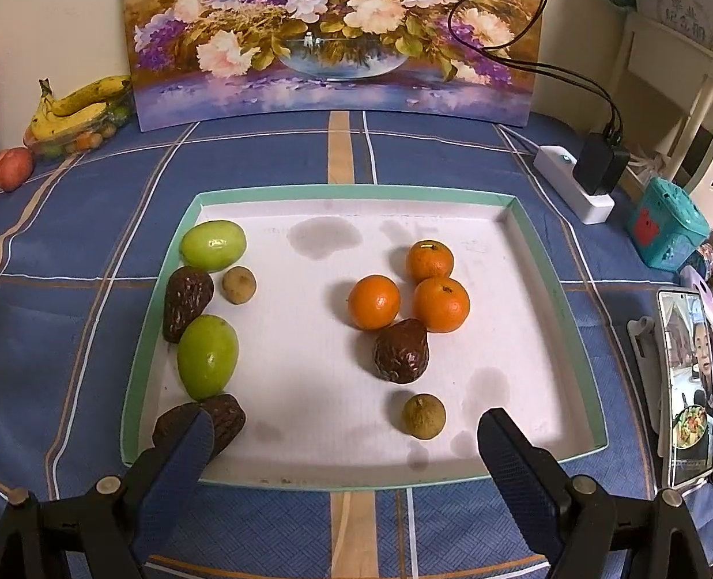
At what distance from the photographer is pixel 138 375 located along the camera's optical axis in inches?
7.26

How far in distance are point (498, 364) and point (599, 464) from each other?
0.109m

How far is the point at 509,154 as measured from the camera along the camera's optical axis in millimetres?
406

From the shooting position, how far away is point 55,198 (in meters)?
0.334

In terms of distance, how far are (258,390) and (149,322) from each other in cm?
8.8

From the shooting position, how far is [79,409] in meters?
0.186

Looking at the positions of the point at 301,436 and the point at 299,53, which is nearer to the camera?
the point at 301,436

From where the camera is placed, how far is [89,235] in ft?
0.954

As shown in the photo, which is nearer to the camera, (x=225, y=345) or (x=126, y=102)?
(x=225, y=345)

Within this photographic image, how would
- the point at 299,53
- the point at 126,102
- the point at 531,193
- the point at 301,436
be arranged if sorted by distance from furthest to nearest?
the point at 126,102, the point at 299,53, the point at 531,193, the point at 301,436

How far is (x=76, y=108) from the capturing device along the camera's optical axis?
38.1 centimetres

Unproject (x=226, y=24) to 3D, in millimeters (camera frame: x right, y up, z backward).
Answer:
(-166, 356, -348)

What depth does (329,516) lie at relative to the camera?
6.50 inches

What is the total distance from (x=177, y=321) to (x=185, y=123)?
14.48 inches

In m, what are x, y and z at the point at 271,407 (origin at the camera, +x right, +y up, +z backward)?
(-0.051, -0.072, -0.202)

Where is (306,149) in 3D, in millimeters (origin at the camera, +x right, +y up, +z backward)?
(-55, 157, -370)

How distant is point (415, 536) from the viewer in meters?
0.158

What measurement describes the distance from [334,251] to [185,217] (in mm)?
128

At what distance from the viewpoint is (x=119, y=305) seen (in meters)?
0.243

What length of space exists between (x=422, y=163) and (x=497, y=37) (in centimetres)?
24.9

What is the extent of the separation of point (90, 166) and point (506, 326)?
1.783 ft

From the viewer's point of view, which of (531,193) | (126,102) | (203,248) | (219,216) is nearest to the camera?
(203,248)
